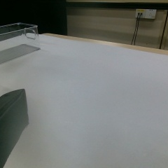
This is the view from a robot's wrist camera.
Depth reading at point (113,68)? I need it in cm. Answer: Around 36.1 cm.
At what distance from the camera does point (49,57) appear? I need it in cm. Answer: Around 43.1 cm.
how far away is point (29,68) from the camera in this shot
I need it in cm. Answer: Around 37.4 cm.
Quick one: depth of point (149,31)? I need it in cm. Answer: Around 143.4 cm.
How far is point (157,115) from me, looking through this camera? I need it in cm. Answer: Around 22.0 cm.
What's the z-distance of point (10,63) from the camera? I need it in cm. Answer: Around 40.9 cm.
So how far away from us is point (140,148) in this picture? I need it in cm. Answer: Around 17.7 cm.
